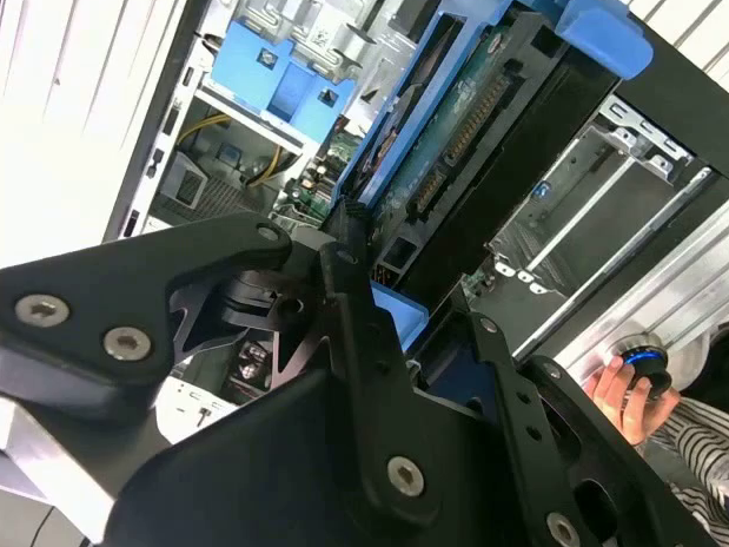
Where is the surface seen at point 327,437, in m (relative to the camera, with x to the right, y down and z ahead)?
(-0.006, 0.025, 0.072)

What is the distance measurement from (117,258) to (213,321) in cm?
2.8

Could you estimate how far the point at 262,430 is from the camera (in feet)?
0.224

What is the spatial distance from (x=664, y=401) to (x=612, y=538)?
60.5cm

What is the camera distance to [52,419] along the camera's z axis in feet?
0.202

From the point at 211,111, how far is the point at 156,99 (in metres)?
0.109

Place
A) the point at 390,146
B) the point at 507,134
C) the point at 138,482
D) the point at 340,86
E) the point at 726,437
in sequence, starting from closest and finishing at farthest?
the point at 138,482, the point at 507,134, the point at 390,146, the point at 340,86, the point at 726,437

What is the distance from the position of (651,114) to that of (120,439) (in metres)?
0.333

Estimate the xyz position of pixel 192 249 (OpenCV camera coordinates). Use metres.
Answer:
(-0.033, -0.005, 0.090)

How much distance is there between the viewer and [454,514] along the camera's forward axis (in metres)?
0.068

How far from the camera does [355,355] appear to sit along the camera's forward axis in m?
0.080

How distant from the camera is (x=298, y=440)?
7.0 cm

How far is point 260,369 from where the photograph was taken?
18.64 inches

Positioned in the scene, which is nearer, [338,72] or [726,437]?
[338,72]

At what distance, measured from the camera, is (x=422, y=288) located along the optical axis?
0.421 ft

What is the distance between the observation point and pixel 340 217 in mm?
148

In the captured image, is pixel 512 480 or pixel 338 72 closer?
pixel 512 480

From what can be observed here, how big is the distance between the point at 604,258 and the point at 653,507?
31.4 cm

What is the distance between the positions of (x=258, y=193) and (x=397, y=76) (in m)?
0.227

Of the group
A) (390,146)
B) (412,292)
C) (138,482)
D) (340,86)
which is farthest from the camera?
(340,86)

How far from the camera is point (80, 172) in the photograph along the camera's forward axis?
1.663 ft

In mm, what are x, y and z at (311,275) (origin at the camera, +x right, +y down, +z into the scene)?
(-13, 0, 116)

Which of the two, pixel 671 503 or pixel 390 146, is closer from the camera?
pixel 671 503
